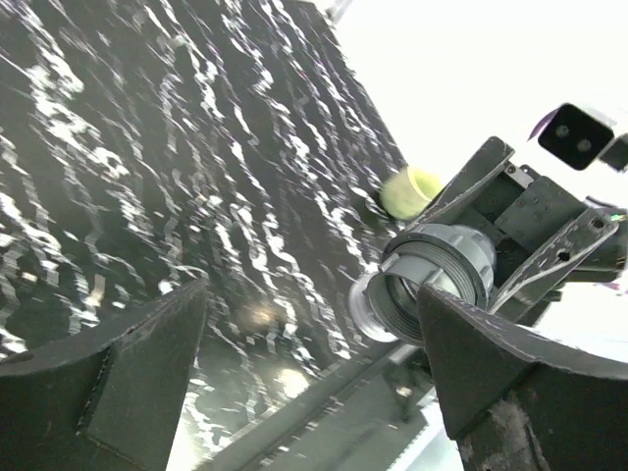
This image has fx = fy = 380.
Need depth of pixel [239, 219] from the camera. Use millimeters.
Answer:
About 554 mm from the camera.
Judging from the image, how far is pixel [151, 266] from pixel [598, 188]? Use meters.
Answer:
0.716 m or so.
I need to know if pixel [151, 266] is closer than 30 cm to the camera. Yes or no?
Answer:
no
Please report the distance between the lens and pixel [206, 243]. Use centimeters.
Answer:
Depth: 51.2 cm.
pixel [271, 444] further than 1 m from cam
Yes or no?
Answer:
no
